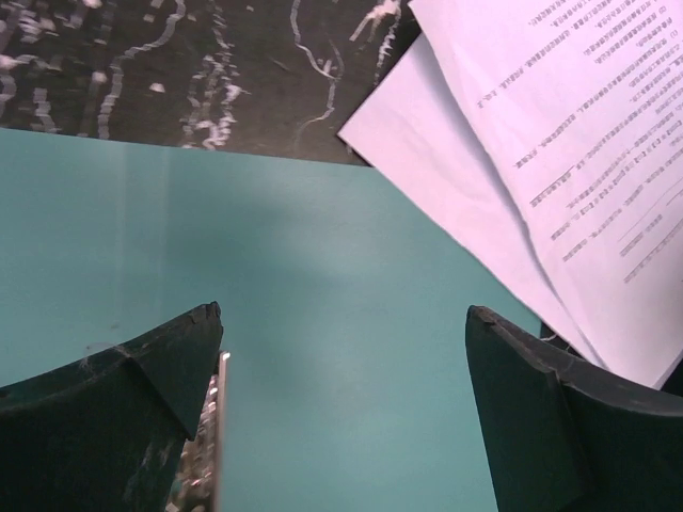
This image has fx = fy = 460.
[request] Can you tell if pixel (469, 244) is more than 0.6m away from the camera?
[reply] no
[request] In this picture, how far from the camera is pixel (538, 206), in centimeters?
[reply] Pixel (538, 206) sits about 28.8cm away.
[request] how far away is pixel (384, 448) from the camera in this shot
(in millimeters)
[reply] Roughly 283mm from the viewpoint.
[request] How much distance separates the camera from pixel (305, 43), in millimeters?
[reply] Roughly 252mm.
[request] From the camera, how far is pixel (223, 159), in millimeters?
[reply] 247mm.
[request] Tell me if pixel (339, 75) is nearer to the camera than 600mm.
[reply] yes
